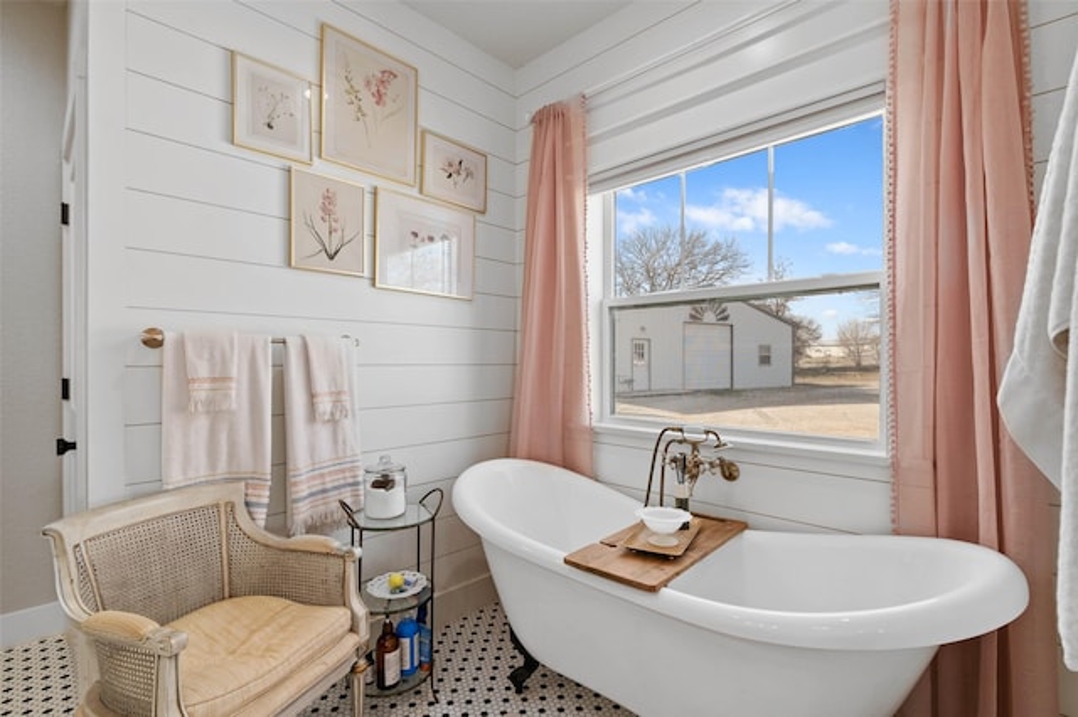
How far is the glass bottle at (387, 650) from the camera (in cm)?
182.0
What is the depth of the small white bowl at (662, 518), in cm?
169.9
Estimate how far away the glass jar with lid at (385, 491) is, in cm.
191.6
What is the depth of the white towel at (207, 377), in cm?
162.1
